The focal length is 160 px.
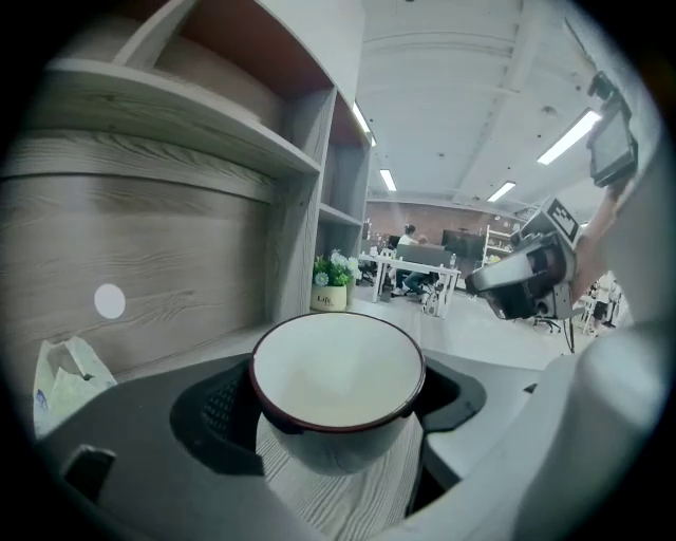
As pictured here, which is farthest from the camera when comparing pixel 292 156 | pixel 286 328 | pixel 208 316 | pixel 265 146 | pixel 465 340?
pixel 465 340

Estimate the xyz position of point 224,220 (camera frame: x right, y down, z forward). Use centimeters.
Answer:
(-20.7, -9.1, 25.0)

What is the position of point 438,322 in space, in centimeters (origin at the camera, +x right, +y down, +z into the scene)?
(34.0, 17.8, 46.6)

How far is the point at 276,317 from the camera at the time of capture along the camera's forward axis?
1.163 ft

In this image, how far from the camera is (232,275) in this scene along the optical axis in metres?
0.29

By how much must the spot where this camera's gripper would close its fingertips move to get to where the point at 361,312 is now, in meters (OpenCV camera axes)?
(0.071, 0.085, 0.394)

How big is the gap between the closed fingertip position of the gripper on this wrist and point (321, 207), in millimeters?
252

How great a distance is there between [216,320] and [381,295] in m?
2.86

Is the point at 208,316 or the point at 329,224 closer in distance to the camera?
the point at 208,316

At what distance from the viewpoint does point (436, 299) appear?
231.5 cm

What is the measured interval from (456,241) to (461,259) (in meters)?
0.55

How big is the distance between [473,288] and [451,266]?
2.55 m

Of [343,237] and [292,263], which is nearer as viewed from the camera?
[292,263]

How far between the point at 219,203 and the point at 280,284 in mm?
202

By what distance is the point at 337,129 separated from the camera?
0.38 m

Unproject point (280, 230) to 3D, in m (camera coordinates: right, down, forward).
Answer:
(-0.120, -0.082, 0.320)

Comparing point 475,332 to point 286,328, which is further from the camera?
point 475,332

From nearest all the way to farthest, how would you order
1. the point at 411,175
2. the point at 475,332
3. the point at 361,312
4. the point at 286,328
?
the point at 286,328 → the point at 361,312 → the point at 475,332 → the point at 411,175

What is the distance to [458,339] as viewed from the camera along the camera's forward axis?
1663 mm

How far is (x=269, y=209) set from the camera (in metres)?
0.33

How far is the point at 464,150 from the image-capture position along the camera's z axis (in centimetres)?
200.3

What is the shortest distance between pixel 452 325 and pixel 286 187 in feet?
9.06

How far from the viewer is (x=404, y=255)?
2374mm

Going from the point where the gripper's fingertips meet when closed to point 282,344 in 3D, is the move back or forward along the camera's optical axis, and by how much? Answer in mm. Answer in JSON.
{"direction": "back", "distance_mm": 27}

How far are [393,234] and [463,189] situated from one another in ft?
7.71

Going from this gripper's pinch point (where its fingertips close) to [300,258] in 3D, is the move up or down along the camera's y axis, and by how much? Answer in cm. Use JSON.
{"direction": "up", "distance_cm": 7.5}

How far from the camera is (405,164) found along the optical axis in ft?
10.08
